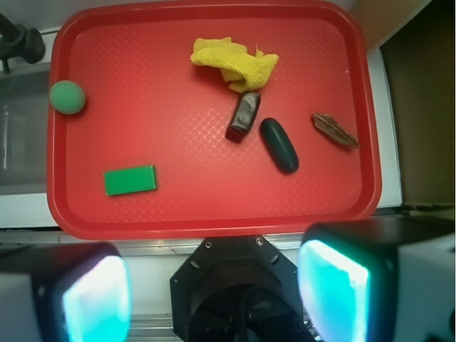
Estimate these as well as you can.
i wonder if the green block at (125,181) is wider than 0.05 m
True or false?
false
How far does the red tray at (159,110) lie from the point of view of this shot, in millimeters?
about 313 mm
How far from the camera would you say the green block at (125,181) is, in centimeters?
about 30 cm
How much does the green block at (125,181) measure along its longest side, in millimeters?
about 67 mm
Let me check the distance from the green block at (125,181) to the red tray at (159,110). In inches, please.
about 4 in
